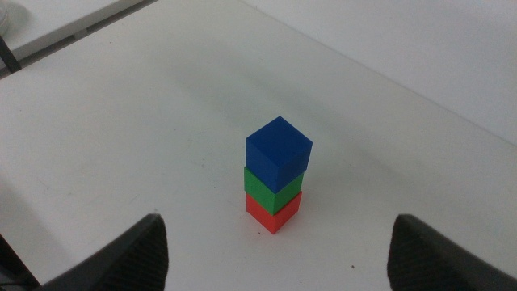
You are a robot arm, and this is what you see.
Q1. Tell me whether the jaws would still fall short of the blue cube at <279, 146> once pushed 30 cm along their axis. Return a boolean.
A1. False

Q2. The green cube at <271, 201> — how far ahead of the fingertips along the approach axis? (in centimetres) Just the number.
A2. 26.7

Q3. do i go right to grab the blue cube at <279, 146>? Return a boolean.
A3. True

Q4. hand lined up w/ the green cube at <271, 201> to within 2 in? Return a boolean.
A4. False

